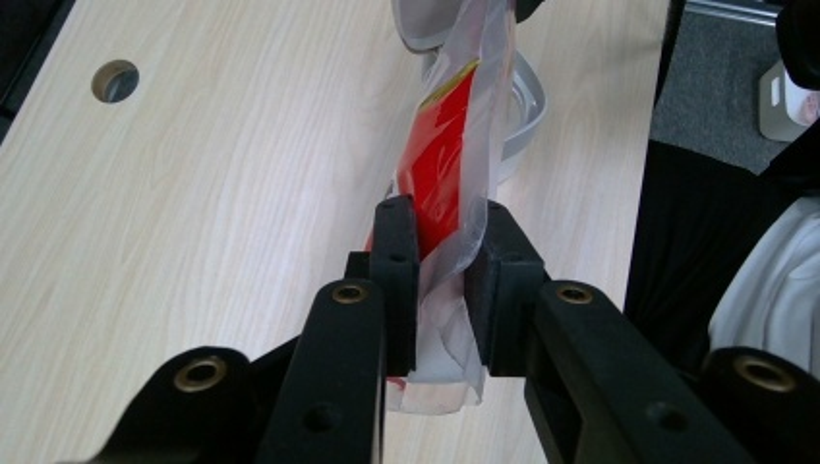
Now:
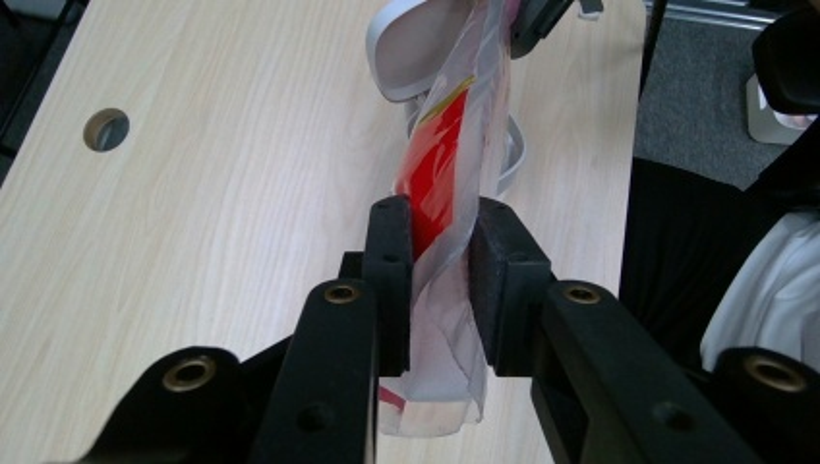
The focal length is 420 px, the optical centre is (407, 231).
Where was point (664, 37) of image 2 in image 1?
[678, 30]
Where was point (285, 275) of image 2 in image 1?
[292, 233]
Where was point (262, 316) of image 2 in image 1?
[267, 272]
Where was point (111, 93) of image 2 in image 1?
[121, 45]
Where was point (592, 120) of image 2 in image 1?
[610, 91]
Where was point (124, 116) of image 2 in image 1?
[134, 69]
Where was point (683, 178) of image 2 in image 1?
[697, 159]
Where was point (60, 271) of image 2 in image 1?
[64, 220]
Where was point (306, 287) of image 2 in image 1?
[313, 245]
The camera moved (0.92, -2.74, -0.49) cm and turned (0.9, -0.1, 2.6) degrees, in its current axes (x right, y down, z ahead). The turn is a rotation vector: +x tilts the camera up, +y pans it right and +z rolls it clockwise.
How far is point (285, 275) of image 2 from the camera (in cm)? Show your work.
Match in image 1: (292, 233)
Lens distortion: small
Corrected for the turn = (292, 233) rotated by (-0.9, 0.1, -2.6) degrees = (293, 245)
Disparity in y = 245 - 275 = -30 px
Pixels from centre = 245 - 231 = 14 px
Depth = (focal length * move down - pixels from centre * move ahead) / disparity = (420 * (-2.74) - 14 * (-0.49)) / (-30) = (-1150.8 - (-6.86)) / (-30) = -1143.94 / (-30) = 38.1 cm
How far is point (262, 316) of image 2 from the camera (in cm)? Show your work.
Match in image 1: (267, 272)
Lens distortion: small
Corrected for the turn = (267, 272) rotated by (-0.9, 0.1, -2.6) degrees = (270, 285)
Disparity in y = 285 - 316 = -31 px
Pixels from centre = 285 - 231 = 54 px
Depth = (focal length * move down - pixels from centre * move ahead) / disparity = (420 * (-2.74) - 54 * (-0.49)) / (-31) = (-1150.8 - (-26.46)) / (-31) = -1124.34 / (-31) = 36.3 cm
